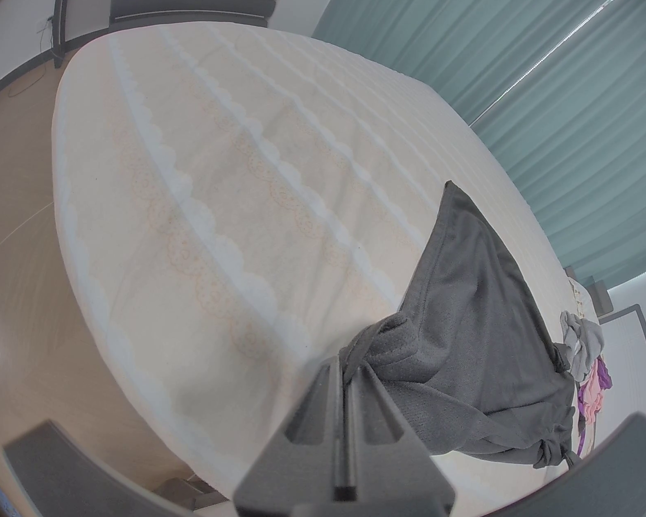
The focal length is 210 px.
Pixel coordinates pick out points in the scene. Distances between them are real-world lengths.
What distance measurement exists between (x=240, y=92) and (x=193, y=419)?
0.261m

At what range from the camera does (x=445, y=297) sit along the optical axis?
16.9 cm

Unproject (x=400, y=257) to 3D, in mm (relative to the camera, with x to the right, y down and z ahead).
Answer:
(66, -1, 173)

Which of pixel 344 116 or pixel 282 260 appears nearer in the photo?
pixel 282 260

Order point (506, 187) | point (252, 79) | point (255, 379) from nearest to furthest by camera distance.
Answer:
point (255, 379), point (252, 79), point (506, 187)

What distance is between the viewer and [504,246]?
0.887 ft

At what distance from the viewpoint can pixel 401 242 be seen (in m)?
0.182

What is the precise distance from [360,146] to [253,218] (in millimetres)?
160

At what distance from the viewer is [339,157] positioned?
194 millimetres

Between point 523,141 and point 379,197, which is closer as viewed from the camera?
point 379,197

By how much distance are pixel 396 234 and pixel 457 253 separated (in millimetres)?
87

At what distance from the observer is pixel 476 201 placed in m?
0.330

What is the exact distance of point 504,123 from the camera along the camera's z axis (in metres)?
0.920

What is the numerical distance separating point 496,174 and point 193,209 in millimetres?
907

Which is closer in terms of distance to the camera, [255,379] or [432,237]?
[255,379]

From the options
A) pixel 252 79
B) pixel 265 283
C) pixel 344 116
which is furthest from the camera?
pixel 344 116

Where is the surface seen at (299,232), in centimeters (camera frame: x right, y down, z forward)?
(-1.6, -1.7, 14.2)

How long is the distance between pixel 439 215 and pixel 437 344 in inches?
6.22

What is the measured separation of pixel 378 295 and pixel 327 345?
0.175 feet

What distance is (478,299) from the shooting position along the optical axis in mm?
195

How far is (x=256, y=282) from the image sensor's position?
0.117 m

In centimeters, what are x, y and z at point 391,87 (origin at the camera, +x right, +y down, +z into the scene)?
(16.8, -44.0, 43.4)

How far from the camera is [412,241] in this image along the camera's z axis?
189 millimetres
